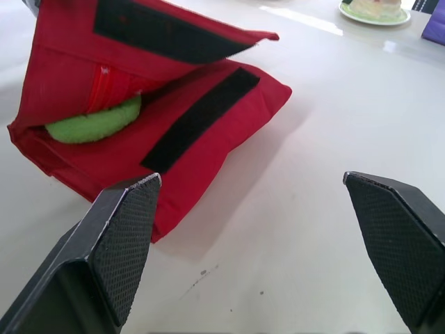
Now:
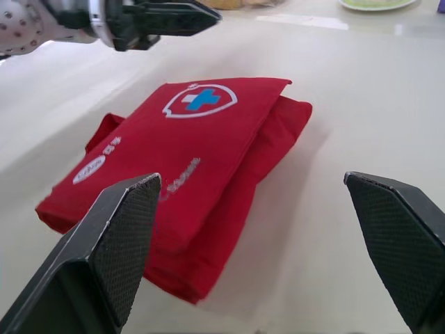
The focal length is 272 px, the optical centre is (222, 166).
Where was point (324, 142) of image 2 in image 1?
[298, 126]
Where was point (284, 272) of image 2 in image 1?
[238, 226]
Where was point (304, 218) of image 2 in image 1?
[266, 185]
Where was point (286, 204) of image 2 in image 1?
[252, 171]
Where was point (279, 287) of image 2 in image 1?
[231, 237]
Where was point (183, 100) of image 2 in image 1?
moved
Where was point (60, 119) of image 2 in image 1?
hidden
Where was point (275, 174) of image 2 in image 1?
[248, 145]
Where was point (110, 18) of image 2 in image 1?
out of view
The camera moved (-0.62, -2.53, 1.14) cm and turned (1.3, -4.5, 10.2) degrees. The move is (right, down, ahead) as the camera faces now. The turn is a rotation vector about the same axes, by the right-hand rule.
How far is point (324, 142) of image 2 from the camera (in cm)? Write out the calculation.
Match in image 1: (298, 126)
Lens distortion: small
Without the rotation = (298, 126) rotated by (-1.3, 4.5, -10.2) degrees = (313, 116)
Parallax in y = 116 - 142 = -26 px
Pixels from centre = 116 - 166 = -50 px
Depth = (focal length · move down - pixels from centre · move ahead) / parallax = (272 · (-2.53) - (-50) · 1.14) / (-26) = (-688.16 - (-57)) / (-26) = -631.16 / (-26) = 24.3 cm
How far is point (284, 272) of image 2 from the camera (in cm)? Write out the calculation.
Match in image 1: (238, 226)
Lens distortion: small
Without the rotation = (238, 226) rotated by (-1.3, 4.5, -10.2) degrees = (271, 227)
Parallax in y = 227 - 272 = -45 px
Pixels from centre = 227 - 166 = 61 px
Depth = (focal length · move down - pixels from centre · move ahead) / parallax = (272 · (-2.53) - 61 · 1.14) / (-45) = (-688.16 - 69.54) / (-45) = -757.7 / (-45) = 16.8 cm
